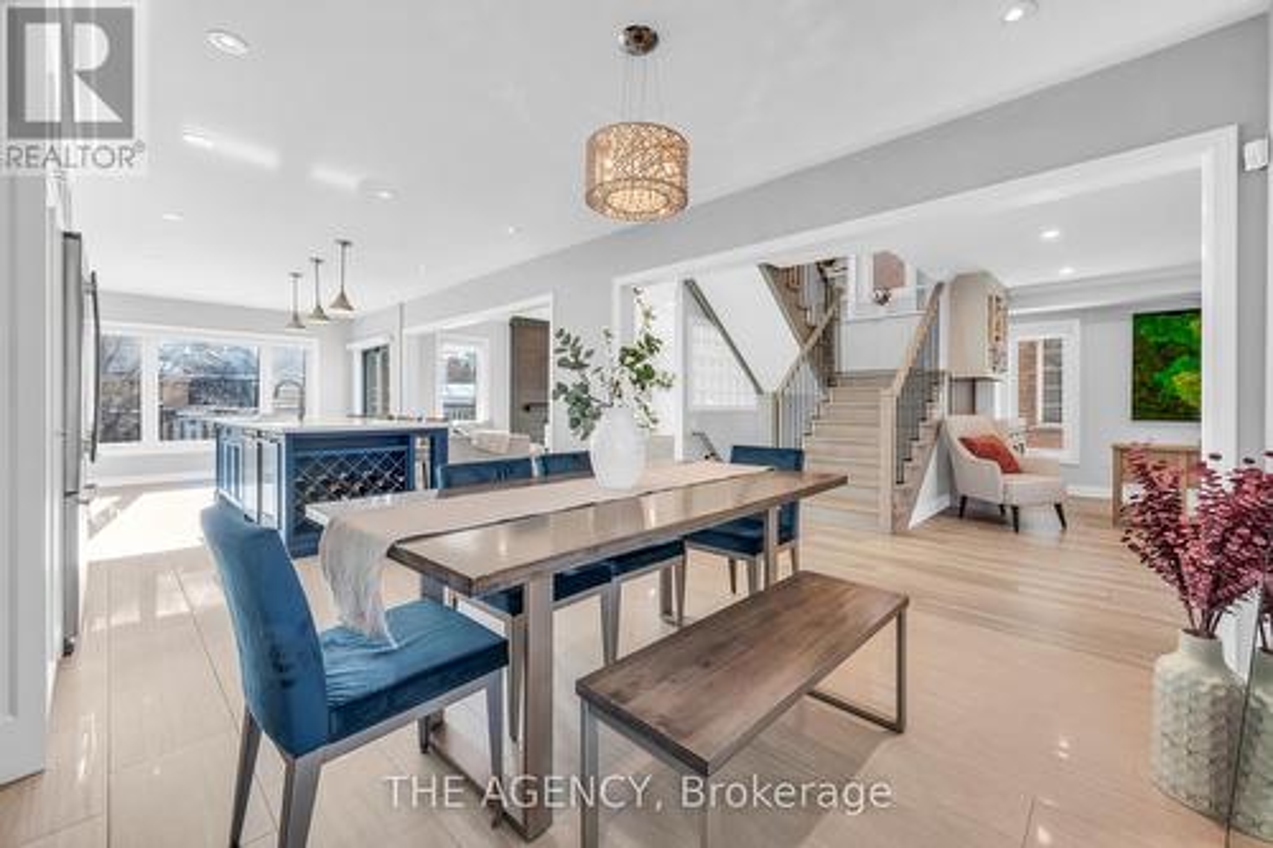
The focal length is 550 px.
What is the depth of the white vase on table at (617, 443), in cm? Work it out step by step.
Edges: (618, 406), (618, 489)
True size ≈ 33.7 cm
Size in the image = 489 − 406 = 83 px
Depth = focal length × true size ÷ size in the image = 550 × 33.7 ÷ 83 = 223.3 cm
